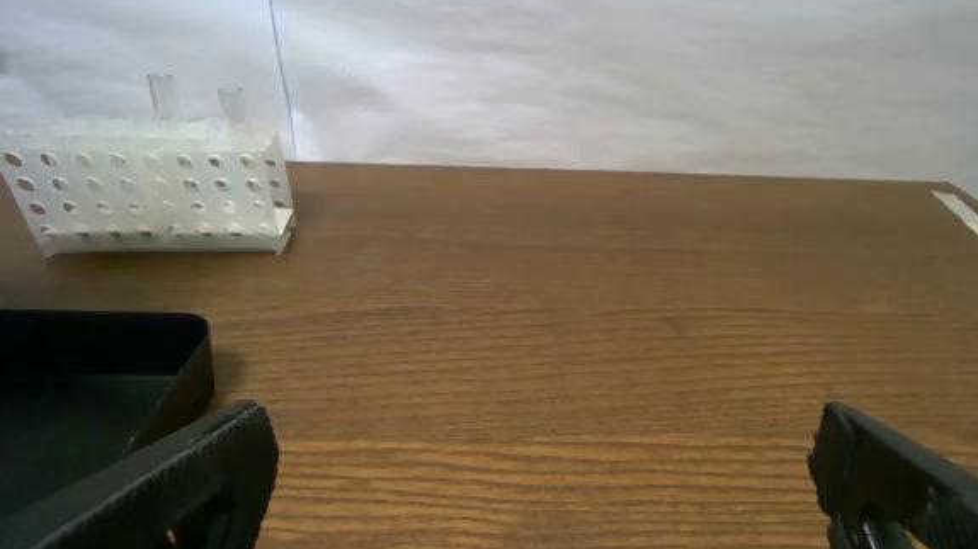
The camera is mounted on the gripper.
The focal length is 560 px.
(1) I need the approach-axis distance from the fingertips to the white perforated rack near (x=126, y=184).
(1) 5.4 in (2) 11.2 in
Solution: (2) 11.2 in
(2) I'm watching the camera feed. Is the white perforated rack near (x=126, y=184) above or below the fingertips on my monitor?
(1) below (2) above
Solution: (2) above
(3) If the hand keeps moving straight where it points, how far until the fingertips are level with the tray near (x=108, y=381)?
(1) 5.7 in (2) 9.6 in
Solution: (1) 5.7 in
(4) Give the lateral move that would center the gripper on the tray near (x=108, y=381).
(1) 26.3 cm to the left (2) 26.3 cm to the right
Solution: (1) 26.3 cm to the left
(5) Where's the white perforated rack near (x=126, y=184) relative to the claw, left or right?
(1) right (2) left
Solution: (2) left
